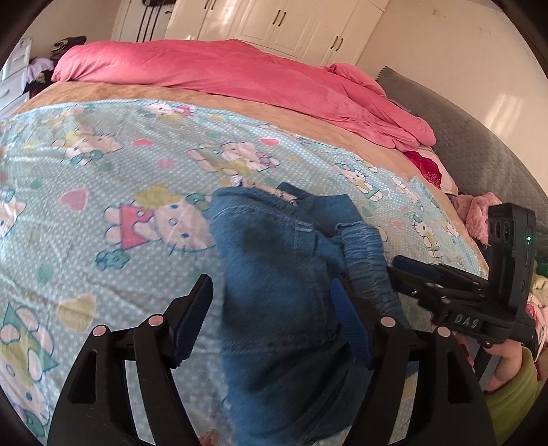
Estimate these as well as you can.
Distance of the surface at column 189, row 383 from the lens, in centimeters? 9.5 centimeters
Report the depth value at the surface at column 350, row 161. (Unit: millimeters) 428 millimeters
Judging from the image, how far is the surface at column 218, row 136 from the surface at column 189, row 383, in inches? 12.6 inches
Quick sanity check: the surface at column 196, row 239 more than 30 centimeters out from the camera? No
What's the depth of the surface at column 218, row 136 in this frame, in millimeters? 305 millimeters
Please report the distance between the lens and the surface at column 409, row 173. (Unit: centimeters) 70.0 centimeters
